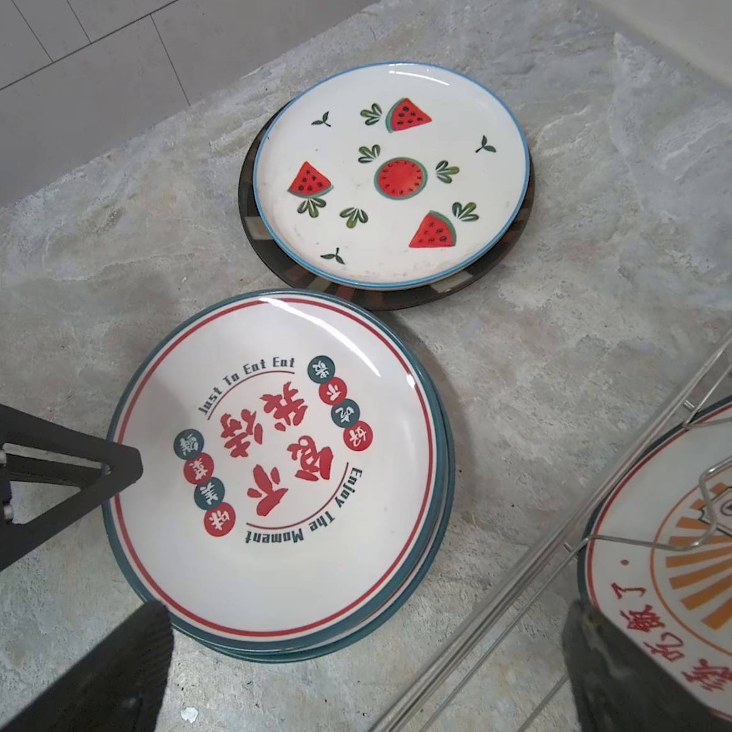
The way the dish rack seen at column 425, row 696 must go, vertically in the frame, to land at the plate seen at column 392, row 159 is up.
Pushing the plate seen at column 392, row 159 to the dish rack seen at column 425, row 696 moves it, in depth from the camera, closer
